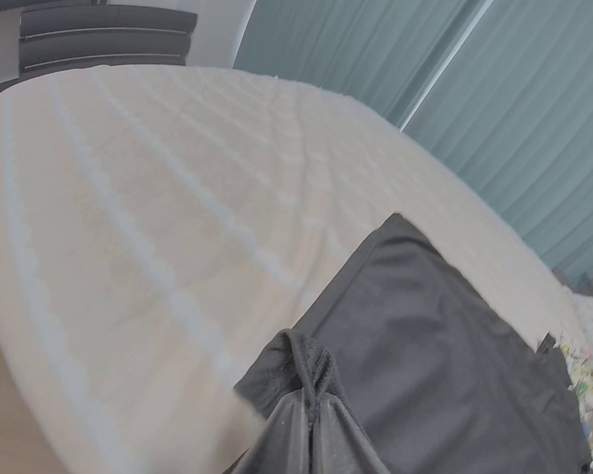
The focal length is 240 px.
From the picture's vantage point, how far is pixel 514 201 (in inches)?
46.40

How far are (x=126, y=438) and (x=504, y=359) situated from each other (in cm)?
37.8

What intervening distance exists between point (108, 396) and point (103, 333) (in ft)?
0.116

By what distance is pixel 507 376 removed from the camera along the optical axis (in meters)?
0.198

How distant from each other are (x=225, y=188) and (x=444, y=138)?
1562 mm

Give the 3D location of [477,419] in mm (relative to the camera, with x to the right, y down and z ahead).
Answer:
(163, 159, 146)

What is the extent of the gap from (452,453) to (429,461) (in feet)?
0.094

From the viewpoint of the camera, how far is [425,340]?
0.192 metres

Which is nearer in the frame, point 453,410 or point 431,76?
point 453,410

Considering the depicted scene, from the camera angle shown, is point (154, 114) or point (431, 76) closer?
point (154, 114)

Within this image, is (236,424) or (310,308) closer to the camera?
(236,424)

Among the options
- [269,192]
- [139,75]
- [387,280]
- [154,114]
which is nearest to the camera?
[387,280]

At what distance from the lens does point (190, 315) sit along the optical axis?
13.9cm

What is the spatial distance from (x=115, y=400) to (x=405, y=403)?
185 mm

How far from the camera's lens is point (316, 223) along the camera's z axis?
25.5 cm

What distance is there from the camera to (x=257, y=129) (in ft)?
1.250

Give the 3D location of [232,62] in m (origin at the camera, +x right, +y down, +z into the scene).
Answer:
(-0.577, -1.577, 1.938)

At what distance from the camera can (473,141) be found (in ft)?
3.998

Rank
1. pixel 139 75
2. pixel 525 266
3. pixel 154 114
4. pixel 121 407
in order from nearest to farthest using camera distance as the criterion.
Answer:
pixel 121 407 → pixel 154 114 → pixel 139 75 → pixel 525 266

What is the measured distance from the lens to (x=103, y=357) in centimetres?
10.0

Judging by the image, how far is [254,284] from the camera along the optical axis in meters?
0.175

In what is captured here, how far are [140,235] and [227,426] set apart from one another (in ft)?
0.465

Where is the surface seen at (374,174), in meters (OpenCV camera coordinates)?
(0.149, -0.122, 0.454)
